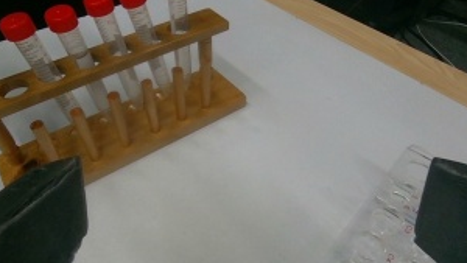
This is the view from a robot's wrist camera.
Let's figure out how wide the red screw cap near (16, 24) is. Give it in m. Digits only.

0.022

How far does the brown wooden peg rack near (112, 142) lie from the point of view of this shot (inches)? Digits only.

12.4

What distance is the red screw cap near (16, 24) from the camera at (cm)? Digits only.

22.8

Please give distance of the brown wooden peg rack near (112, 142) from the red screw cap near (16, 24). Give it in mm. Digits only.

123

